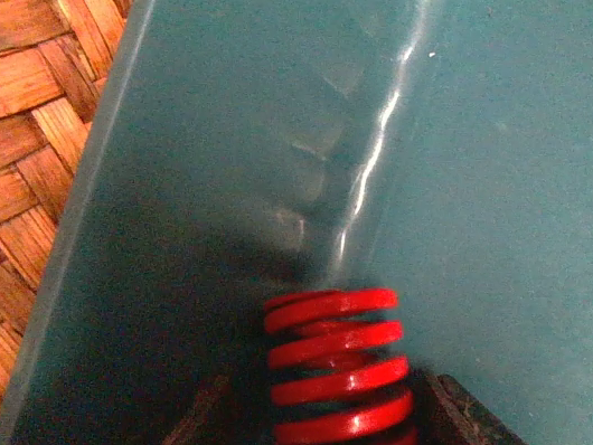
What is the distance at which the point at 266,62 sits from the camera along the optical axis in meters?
0.077

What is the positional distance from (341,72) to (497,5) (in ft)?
0.140

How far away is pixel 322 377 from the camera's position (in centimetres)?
7.4

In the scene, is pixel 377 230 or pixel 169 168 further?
pixel 377 230

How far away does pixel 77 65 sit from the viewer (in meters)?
0.072

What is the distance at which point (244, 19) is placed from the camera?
7.5 cm

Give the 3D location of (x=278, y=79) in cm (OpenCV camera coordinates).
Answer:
(-0.3, -2.5, 7.9)

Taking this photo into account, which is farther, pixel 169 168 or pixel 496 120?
pixel 496 120

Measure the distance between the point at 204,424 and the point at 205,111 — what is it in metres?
0.052

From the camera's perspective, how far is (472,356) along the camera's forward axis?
86 mm

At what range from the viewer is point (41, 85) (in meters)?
0.069

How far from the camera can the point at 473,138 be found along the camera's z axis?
3.71 inches

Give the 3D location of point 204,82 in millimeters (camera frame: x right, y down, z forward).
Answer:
(-14, -22, 70)

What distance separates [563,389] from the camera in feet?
0.253

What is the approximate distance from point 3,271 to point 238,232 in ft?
0.123

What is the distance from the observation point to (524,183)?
0.087 metres

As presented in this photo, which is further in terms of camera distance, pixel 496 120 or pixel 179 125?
pixel 496 120

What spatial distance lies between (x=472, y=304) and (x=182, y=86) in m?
0.069

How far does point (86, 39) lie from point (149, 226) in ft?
0.103

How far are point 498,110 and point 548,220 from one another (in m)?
0.026

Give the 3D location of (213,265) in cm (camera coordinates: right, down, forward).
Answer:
(-1.5, 0.8, 7.8)
